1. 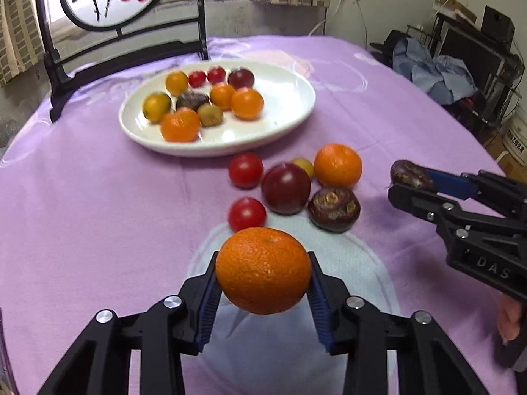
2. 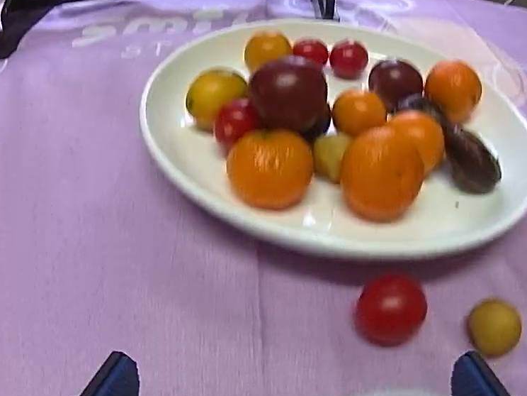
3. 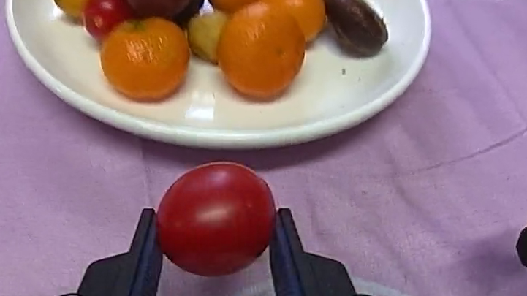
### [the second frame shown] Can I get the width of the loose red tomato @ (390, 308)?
30 mm.

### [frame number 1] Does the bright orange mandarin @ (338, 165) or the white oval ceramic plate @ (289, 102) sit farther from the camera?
The white oval ceramic plate.

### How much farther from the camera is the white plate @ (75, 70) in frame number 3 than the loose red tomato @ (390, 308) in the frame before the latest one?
58 mm.

